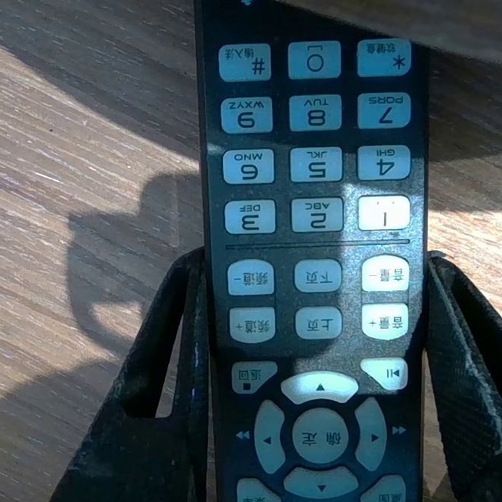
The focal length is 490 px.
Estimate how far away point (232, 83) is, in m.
0.09
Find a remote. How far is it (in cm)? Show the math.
Location: (314, 174)
Edge pixels: (207, 272), (423, 272)
Span in pixels = 423 − 207 = 216 px
Real span ≈ 4.0 cm
Distance from the camera = focal length × real span / span in pixels = 490 × 4.0 / 216 = 9.1 cm
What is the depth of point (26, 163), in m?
0.13
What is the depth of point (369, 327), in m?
0.09
